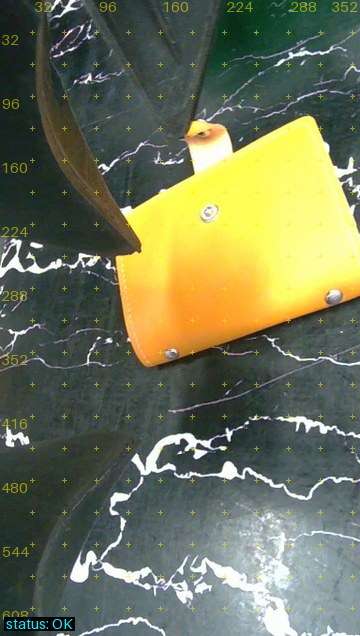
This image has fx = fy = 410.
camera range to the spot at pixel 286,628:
13.9 cm
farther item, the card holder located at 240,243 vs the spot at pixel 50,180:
the card holder located at 240,243
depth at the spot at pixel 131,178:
24.5 cm
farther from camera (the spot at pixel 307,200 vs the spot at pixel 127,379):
the spot at pixel 127,379
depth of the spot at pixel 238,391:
17.5 cm
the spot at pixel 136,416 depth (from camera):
19.6 cm
